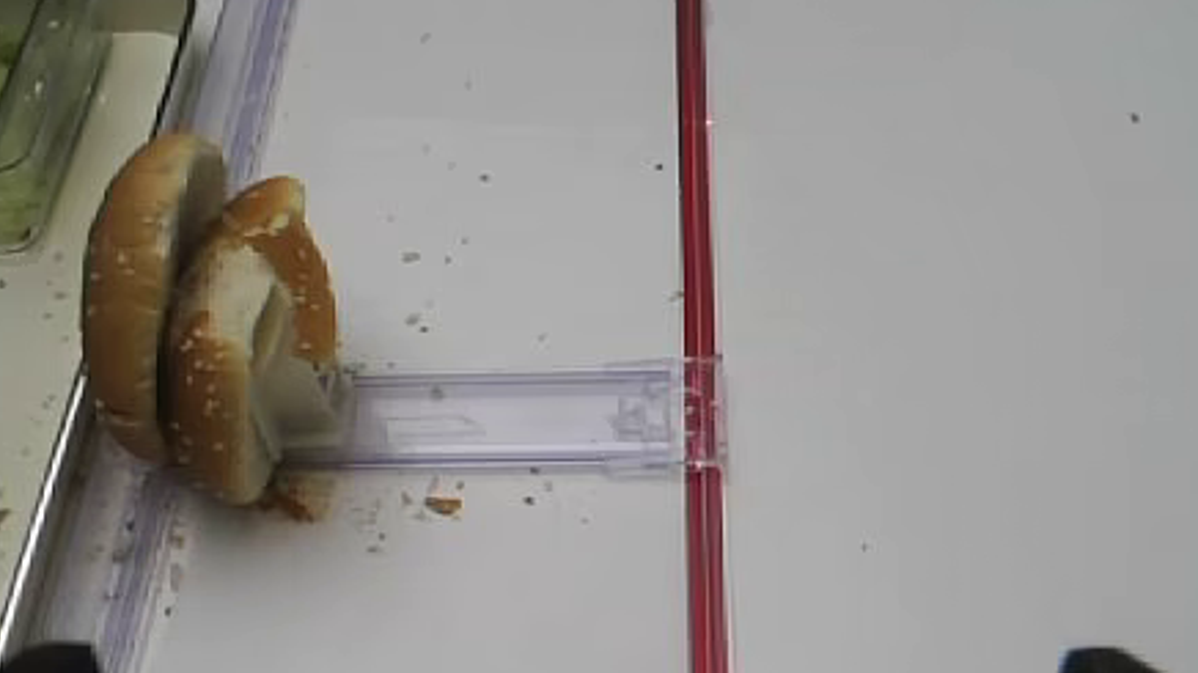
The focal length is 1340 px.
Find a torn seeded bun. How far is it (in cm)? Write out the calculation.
Location: (168, 193)
Endpoints: (109, 430), (175, 135)
Span in the image = sqrt((175 - 109)^2 + (430 - 135)^2) = 302 px
Real span ≈ 8.1 cm
Depth = focal length * real span / span in the image = 1340 * 8.1 / 302 = 35.9 cm
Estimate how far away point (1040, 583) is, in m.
0.371
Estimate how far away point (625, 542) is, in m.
0.386
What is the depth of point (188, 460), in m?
0.360
